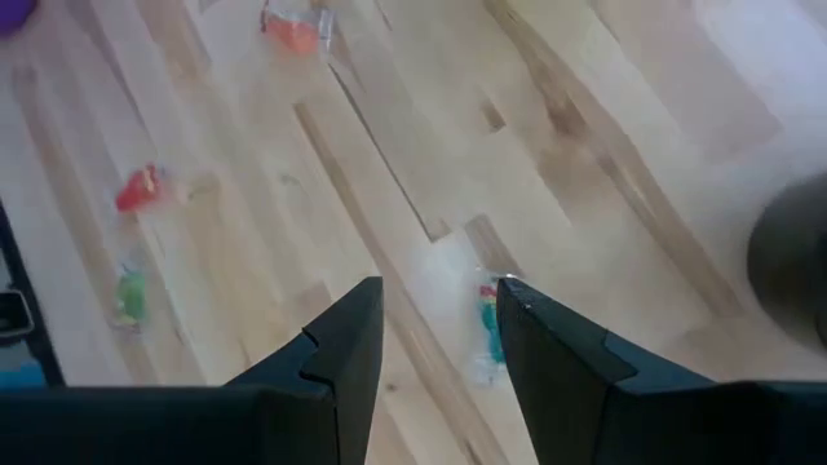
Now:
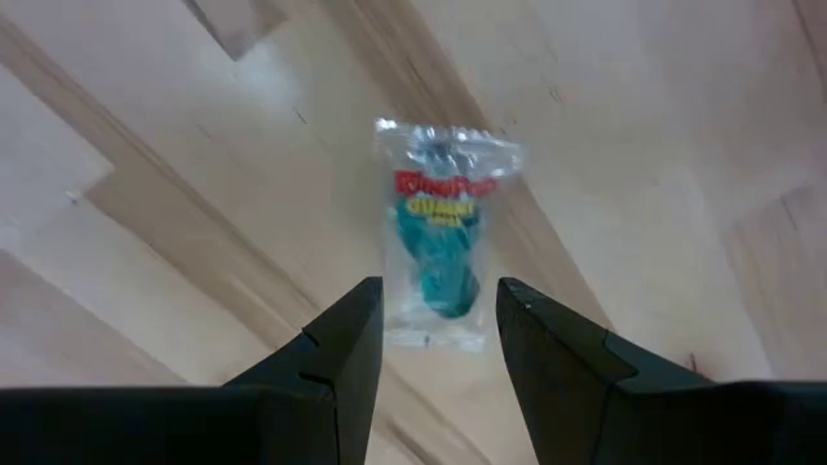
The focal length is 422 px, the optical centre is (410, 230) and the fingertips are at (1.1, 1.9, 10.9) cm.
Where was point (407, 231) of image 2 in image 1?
[485, 312]
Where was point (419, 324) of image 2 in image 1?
[487, 368]
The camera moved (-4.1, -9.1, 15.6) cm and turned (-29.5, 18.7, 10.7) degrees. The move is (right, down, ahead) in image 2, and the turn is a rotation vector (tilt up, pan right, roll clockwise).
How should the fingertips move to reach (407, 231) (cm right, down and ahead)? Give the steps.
Match in image 1: (485, 312)
Lens distortion: small
Corrected for the turn = (485, 312) rotated by (29.5, -18.7, -10.7) degrees = (337, 86)
Disparity in y = 86 - 231 = -145 px
Pixels from centre = 86 - 230 = -144 px
Depth = (focal length * move down - pixels from centre * move ahead) / disparity = (422 * (-9.1) - (-144) * 15.6) / (-145) = (-3840.2 - (-2246.4)) / (-145) = -1593.8 / (-145) = 11.0 cm
Right of the camera = (x - centre x) * depth / focal length = (407 - 410) * 11.0 / 422 = -0.1 cm
Down from the camera = (y - centre y) * depth / focal length = (231 - 230) * 11.0 / 422 = 0.0 cm
Offset = (right, down, depth) - fingertips = (-0.1, 0.0, 11.0) - (1.1, 1.9, 10.9) = (-1.2, -1.9, 0.1) cm
Between the fingers? maybe
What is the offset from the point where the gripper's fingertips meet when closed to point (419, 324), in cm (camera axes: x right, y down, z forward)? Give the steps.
Match in image 1: (487, 368)
Lens distortion: small
Corrected for the turn = (487, 368) rotated by (29.5, -18.7, -10.7) degrees = (349, 141)
Disparity in y = 141 - 324 = -183 px
Pixels from centre = 141 - 230 = -89 px
Depth = (focal length * move down - pixels from centre * move ahead) / disparity = (422 * (-9.1) - (-89) * 15.6) / (-183) = (-3840.2 - (-1388.4)) / (-183) = -2451.8 / (-183) = 13.4 cm
Right of the camera = (x - centre x) * depth / focal length = (419 - 410) * 13.4 / 422 = 0.3 cm
Down from the camera = (y - centre y) * depth / focal length = (324 - 230) * 13.4 / 422 = 3.0 cm
Offset = (right, down, depth) - fingertips = (0.3, 3.0, 13.4) - (1.1, 1.9, 10.9) = (-0.8, 1.1, 2.5) cm
Between the fingers? no
